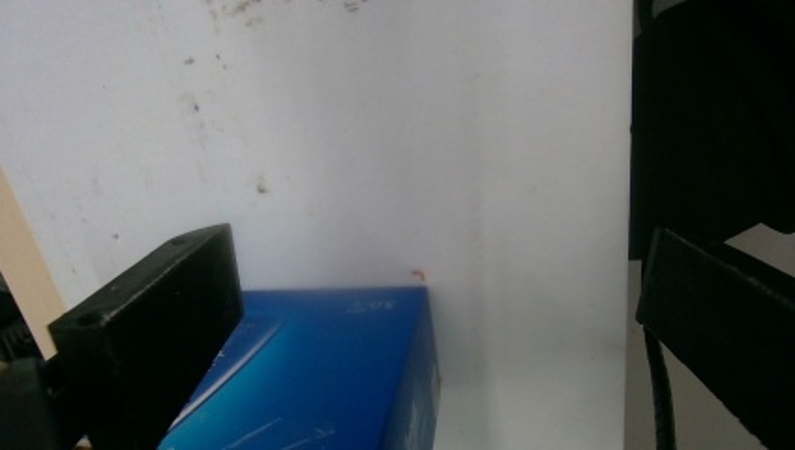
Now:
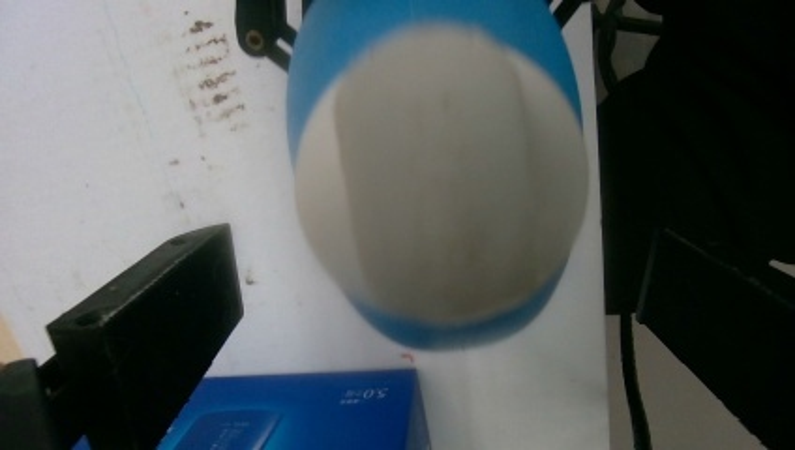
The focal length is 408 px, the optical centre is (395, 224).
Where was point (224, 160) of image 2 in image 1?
[238, 58]
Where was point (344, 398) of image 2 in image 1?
[350, 308]
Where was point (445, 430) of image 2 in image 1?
[453, 354]
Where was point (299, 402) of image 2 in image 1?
[305, 310]
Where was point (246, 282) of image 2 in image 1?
[258, 190]
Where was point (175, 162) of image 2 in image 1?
[190, 61]
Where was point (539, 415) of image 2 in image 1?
[551, 342]
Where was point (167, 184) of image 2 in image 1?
[182, 85]
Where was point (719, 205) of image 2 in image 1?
[765, 134]
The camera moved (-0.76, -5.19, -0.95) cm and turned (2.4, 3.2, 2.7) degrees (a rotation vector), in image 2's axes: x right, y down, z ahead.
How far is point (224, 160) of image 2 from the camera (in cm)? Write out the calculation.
Match in image 1: (238, 58)
Lens distortion: small
Without the rotation = (238, 58) rotated by (-2.4, -3.2, -2.7) degrees = (207, 82)
Disparity in y = 82 - 160 = -78 px
Pixels from centre = 82 - 224 = -142 px
Depth = (focal length * move down - pixels from centre * move ahead) / disparity = (408 * (-5.19) - (-142) * (-0.95)) / (-78) = (-2117.52 - 134.9) / (-78) = -2252.42 / (-78) = 28.9 cm
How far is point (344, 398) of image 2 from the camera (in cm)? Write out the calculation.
Match in image 1: (350, 308)
Lens distortion: small
Without the rotation = (350, 308) rotated by (-2.4, -3.2, -2.7) degrees = (331, 329)
Disparity in y = 329 - 398 = -69 px
Pixels from centre = 329 - 224 = 105 px
Depth = (focal length * move down - pixels from centre * move ahead) / disparity = (408 * (-5.19) - 105 * (-0.95)) / (-69) = (-2117.52 - (-99.75)) / (-69) = -2017.77 / (-69) = 29.2 cm
